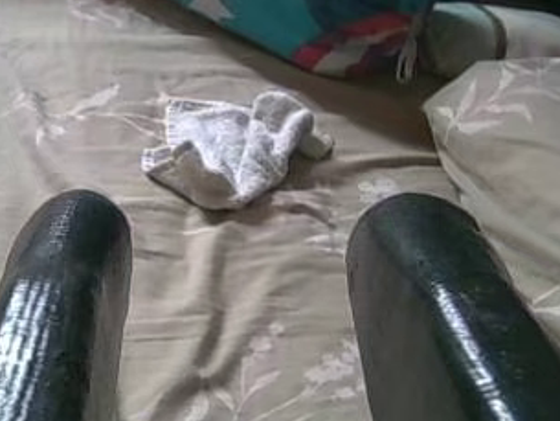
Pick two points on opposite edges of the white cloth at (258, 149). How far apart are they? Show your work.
True size ≈ 19.6 cm
Endpoints: (141, 161), (333, 142)
Apparent size = √((333 − 141)² + (161 − 142)²) = 193 px
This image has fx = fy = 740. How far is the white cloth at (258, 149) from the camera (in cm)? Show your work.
Distance from the camera = focal length × true size / apparent size = 740 × 19.6 / 193 = 75.2 cm
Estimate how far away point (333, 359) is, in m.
0.550
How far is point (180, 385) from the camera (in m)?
0.513
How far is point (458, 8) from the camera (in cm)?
89.6
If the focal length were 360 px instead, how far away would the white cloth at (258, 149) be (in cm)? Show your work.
Distance from the camera = focal length × true size / apparent size = 360 × 19.6 / 193 = 36.6 cm
